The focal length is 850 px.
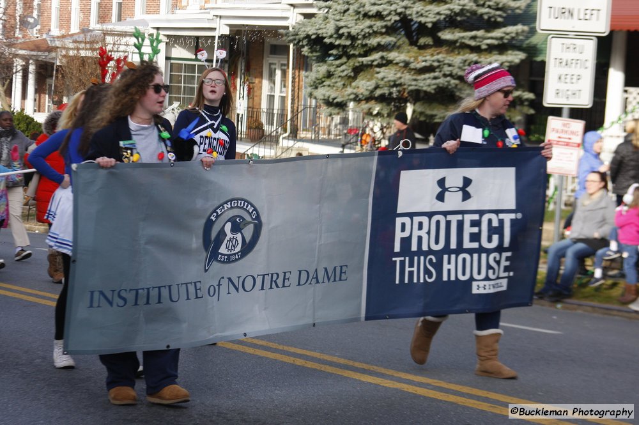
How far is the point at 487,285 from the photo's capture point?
249 inches

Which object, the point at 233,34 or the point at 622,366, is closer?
the point at 622,366

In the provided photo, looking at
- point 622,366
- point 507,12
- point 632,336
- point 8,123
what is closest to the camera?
point 622,366

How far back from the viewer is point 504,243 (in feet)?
20.9

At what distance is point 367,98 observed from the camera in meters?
17.9

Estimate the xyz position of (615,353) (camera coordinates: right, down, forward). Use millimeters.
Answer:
(2740, 1309, 7883)

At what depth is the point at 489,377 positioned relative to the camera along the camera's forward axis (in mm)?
6328

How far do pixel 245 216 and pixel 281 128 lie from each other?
64.8 feet

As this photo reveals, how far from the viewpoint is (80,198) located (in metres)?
4.94

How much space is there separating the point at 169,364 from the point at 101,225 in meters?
1.00

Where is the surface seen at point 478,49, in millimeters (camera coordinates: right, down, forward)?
(3243, -3315, 17297)

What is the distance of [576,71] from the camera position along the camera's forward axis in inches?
437

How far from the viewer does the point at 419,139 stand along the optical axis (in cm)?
1938

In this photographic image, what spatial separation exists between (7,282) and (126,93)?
550cm

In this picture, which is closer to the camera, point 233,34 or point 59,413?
point 59,413

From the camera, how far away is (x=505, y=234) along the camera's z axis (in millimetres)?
6355

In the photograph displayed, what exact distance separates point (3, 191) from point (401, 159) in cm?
633

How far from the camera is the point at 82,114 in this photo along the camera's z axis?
20.0 feet

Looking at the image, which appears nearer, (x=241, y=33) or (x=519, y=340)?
(x=519, y=340)

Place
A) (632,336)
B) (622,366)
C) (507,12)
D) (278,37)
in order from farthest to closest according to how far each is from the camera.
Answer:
(278,37) > (507,12) > (632,336) > (622,366)

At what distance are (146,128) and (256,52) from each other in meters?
23.2

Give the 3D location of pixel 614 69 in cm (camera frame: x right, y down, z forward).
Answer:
(605, -292, 1744)

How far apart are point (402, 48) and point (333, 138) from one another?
6.19m
